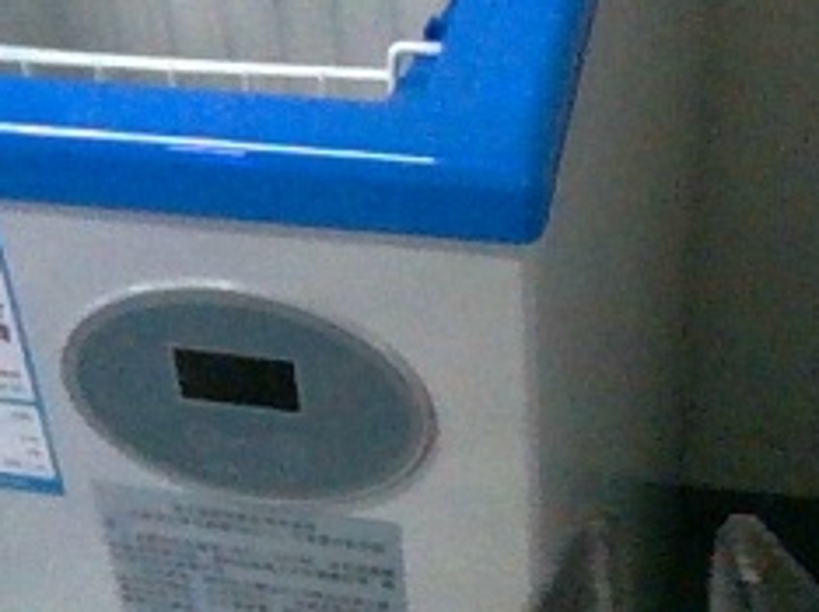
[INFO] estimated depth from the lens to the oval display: 0.408m
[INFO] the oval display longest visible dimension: 0.110m
